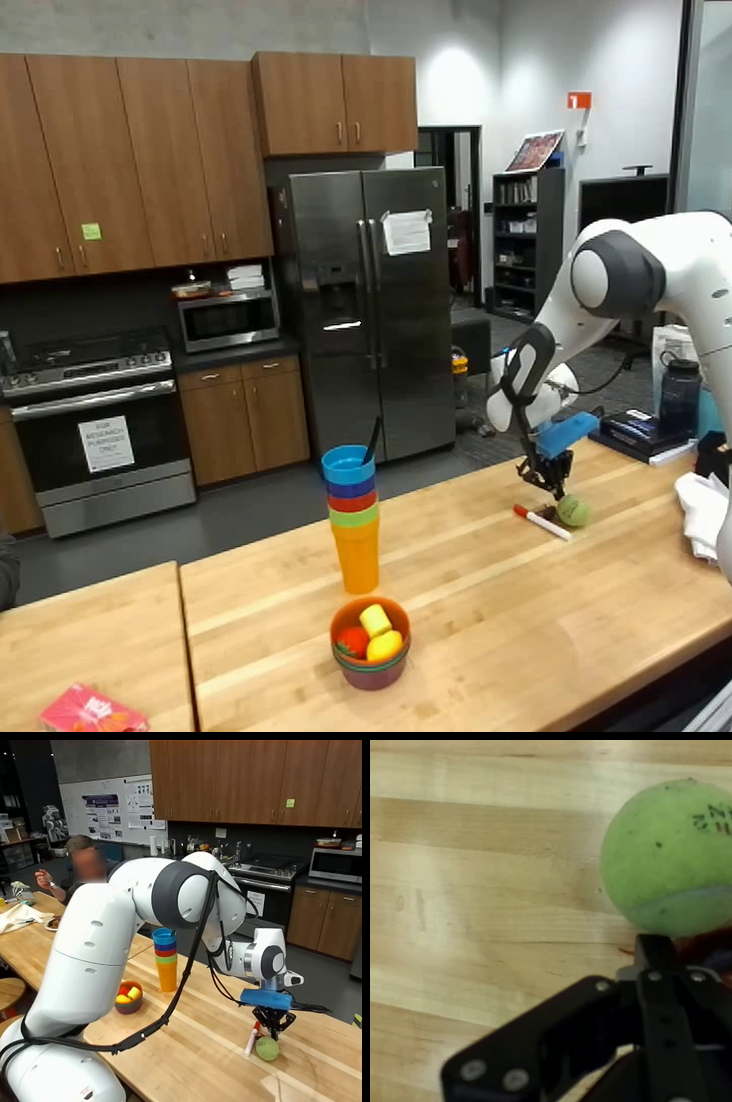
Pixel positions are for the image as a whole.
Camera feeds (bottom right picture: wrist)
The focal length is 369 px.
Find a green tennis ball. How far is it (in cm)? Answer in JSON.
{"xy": [680, 856], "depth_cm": 12.5}
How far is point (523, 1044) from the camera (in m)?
0.091
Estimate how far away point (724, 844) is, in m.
0.125
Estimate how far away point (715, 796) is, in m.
0.130
